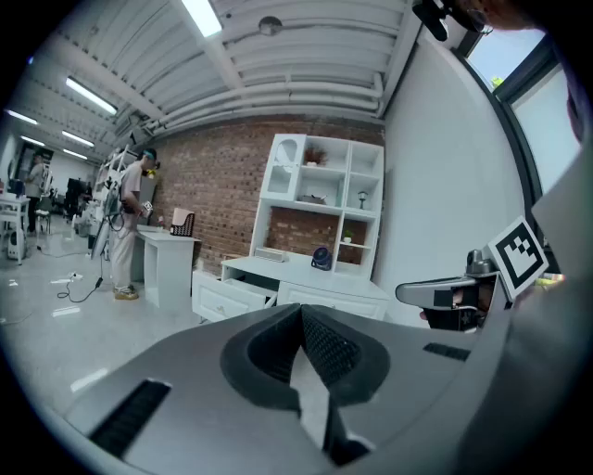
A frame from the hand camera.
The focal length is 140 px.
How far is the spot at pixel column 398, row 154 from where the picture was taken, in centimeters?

109.2

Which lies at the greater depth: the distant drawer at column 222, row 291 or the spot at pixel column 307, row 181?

spot at pixel column 307, row 181

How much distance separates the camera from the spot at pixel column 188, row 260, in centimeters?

137.0

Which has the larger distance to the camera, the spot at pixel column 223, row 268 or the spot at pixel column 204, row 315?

spot at pixel column 223, row 268

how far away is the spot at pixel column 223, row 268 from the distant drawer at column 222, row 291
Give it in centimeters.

30.1

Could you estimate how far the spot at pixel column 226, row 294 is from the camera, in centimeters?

53.7

